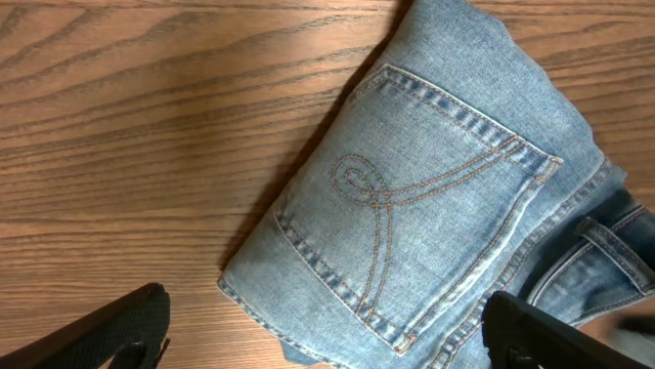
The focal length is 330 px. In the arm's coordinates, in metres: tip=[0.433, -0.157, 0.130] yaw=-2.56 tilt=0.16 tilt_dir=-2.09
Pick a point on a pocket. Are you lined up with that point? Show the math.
Pocket: at (407, 195)
Where the gripper would land: (300, 171)
Offset right in the picture ≈ 0.056 m
Offset up in the picture ≈ -0.006 m
Picture right, in the arm's axes = (cos(yaw), sin(yaw)) = (cos(-2.56), sin(-2.56)) = (-0.836, -0.549)
Picture up, in the arm's axes = (-sin(yaw), cos(yaw)) = (0.549, -0.836)
Move = offset right × picture right + offset up × picture up = 0.056 × (-0.836, -0.549) + (-0.006) × (0.549, -0.836) = (-0.050, -0.026) m
Target = tip + move = (0.433, -0.157) + (-0.050, -0.026) = (0.383, -0.183) m
Length of the move = √((-0.050)² + (-0.026)²) = 0.056 m
Lined up (within 0.02 m)? 0.056 ≥ 0.02, so no
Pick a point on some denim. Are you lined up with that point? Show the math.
Denim: at (437, 196)
Where the gripper would land: (300, 171)
Offset right in the picture ≈ 0.072 m
Offset up in the picture ≈ -0.005 m
Picture right, in the arm's axes = (cos(yaw), sin(yaw)) = (cos(-2.56), sin(-2.56)) = (-0.836, -0.549)
Picture up, in the arm's axes = (-sin(yaw), cos(yaw)) = (0.549, -0.836)
Move = offset right × picture right + offset up × picture up = 0.072 × (-0.836, -0.549) + (-0.005) × (0.549, -0.836) = (-0.063, -0.035) m
Target = tip + move = (0.433, -0.157) + (-0.063, -0.035) = (0.370, -0.192) m
Length of the move = √((-0.063)² + (-0.035)²) = 0.072 m
Lined up (within 0.02 m)? 0.072 ≥ 0.02, so no
